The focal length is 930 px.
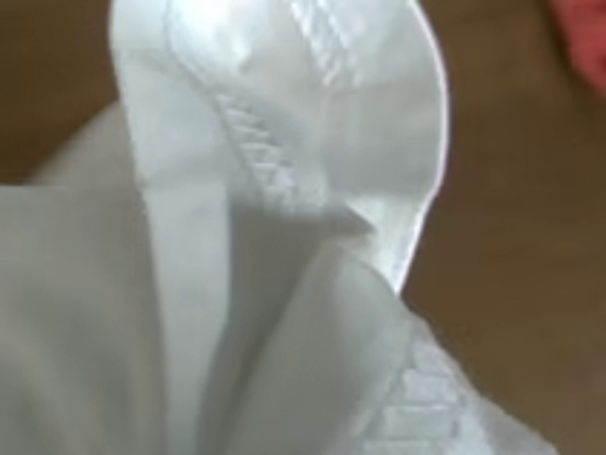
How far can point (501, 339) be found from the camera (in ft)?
1.403

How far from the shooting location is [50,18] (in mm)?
465

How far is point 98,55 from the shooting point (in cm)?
46.1

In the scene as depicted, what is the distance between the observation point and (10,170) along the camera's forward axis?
45.2cm

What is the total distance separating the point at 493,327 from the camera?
428 mm

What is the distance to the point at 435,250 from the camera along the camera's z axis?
1.430 feet

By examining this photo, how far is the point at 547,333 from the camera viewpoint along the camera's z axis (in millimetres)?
427

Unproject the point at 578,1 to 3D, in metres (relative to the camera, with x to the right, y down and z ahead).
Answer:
(0.125, -0.104, 0.440)

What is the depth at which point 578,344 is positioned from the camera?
1.396ft

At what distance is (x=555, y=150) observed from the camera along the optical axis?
17.40 inches
